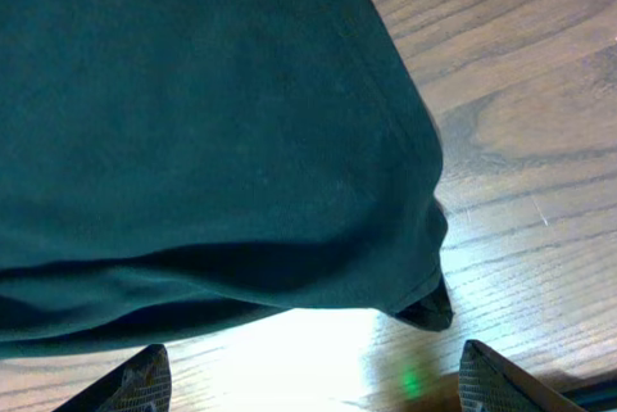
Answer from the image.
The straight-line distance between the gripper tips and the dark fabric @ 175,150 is 5.5 inches.
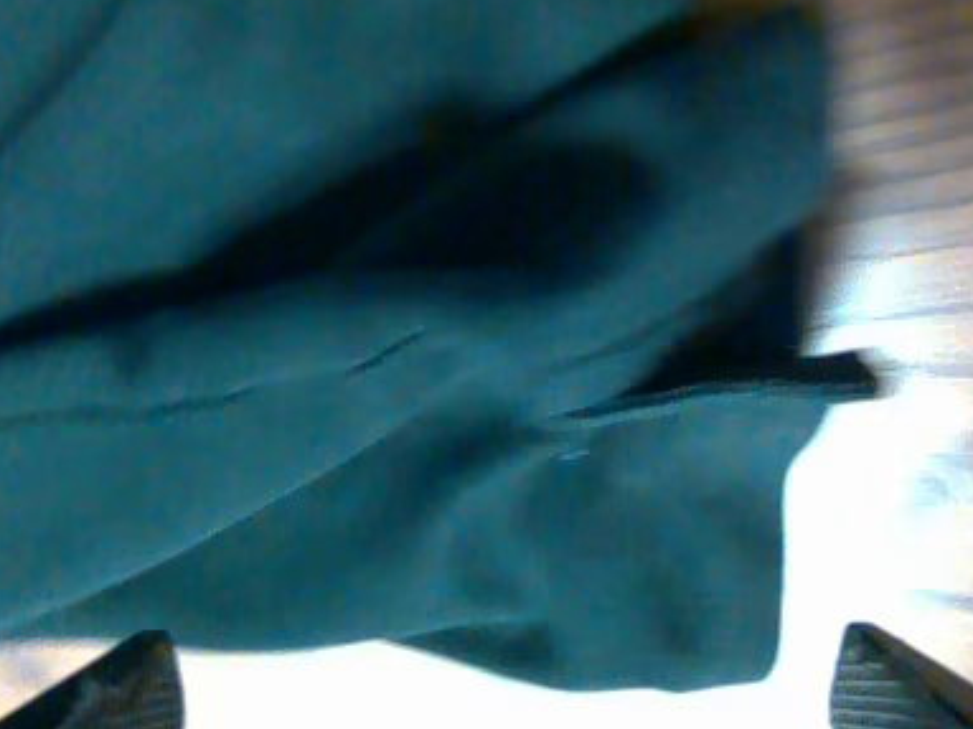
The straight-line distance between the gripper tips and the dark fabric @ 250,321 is 3.5 inches.
